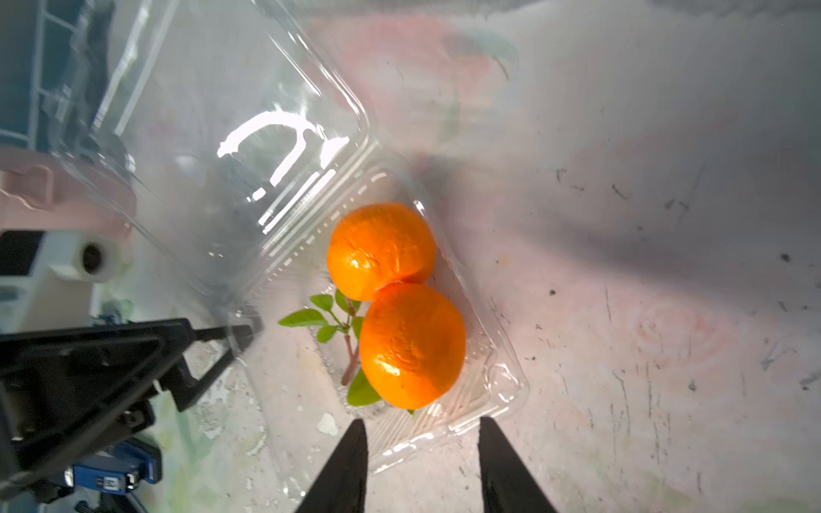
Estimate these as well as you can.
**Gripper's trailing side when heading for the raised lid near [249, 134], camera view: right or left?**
right

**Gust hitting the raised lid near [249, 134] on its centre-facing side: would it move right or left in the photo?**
left

